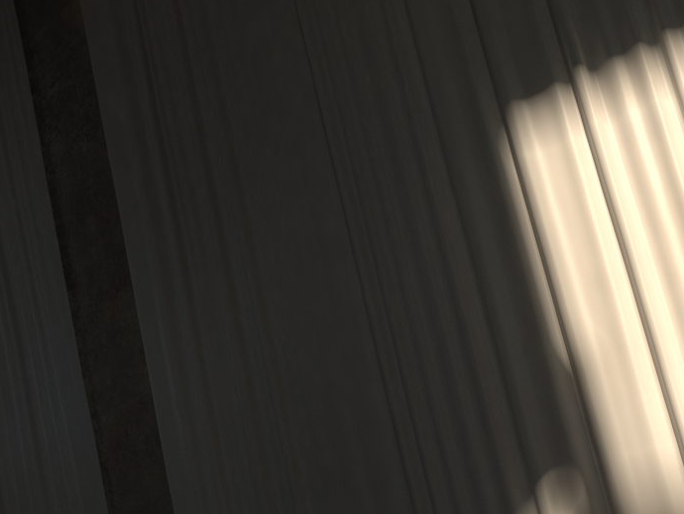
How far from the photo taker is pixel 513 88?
7219 millimetres

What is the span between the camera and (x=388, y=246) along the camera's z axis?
7.61 metres

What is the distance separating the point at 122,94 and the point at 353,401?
13.9 feet

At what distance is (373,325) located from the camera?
743 centimetres

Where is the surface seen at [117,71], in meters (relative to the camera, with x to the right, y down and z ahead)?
(-2.35, -1.90, 9.55)

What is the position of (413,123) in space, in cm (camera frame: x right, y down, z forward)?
(60, -109, 759)

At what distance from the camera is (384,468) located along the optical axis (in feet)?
23.6

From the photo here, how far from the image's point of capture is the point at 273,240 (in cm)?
820

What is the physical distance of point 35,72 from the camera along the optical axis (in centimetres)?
1051

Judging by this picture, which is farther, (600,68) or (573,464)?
(600,68)

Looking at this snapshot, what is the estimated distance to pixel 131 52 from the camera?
949 cm

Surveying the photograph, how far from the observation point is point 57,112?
33.6 ft

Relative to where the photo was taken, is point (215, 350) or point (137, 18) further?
point (137, 18)

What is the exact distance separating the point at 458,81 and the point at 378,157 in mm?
892

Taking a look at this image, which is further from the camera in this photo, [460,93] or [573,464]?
[460,93]

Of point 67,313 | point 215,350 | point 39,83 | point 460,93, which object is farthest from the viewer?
point 39,83

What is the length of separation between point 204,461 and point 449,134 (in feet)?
12.4

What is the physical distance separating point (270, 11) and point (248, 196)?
172 centimetres

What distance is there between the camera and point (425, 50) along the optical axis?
302 inches

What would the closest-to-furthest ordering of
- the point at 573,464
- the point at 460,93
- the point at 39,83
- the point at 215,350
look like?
1. the point at 573,464
2. the point at 460,93
3. the point at 215,350
4. the point at 39,83

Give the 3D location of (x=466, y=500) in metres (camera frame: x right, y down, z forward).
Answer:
(1.00, 1.94, 6.81)

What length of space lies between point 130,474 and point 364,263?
3.48 meters

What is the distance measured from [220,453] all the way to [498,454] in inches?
109
